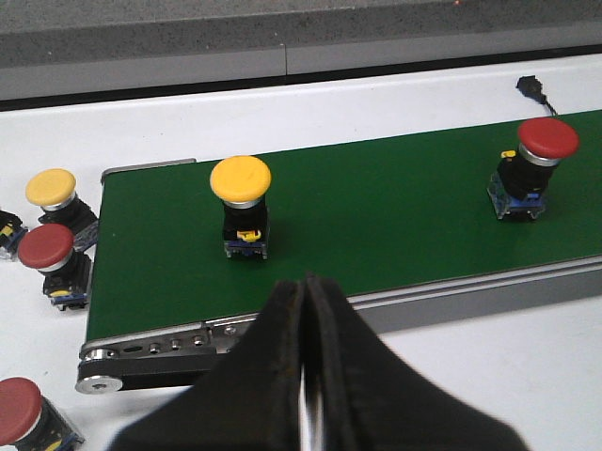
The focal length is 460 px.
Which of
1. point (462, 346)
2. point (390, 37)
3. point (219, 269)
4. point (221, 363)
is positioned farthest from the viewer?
point (390, 37)

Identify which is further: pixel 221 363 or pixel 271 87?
pixel 271 87

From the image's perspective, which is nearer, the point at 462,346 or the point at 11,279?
the point at 462,346

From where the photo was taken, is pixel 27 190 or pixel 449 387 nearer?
pixel 449 387

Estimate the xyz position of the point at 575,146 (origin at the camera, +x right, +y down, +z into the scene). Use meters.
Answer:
(0.179, -0.038, 0.304)

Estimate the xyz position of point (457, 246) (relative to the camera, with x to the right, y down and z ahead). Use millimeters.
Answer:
(115, 31, 342)

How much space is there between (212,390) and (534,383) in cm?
35.4

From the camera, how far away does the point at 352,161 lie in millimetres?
397

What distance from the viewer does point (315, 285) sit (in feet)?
0.36

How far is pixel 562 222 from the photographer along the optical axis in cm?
35.5

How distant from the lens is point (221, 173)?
0.28 m

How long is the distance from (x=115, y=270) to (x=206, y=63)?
30.1cm

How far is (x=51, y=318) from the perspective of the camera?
38.1cm

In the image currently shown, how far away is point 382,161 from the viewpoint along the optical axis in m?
0.40

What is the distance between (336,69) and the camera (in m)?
0.58

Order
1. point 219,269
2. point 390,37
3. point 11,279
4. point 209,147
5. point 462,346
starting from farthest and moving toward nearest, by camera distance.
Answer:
1. point 390,37
2. point 209,147
3. point 11,279
4. point 462,346
5. point 219,269

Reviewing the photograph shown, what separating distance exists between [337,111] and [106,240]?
30.4 cm

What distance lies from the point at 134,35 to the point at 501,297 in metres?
0.44

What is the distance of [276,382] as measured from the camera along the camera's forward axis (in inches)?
2.77

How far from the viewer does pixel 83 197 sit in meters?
0.46

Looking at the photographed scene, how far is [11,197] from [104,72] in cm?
17.3

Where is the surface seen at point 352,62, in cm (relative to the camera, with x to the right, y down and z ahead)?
(6.2, -17.6, 57.1)

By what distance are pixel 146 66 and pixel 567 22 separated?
506 mm
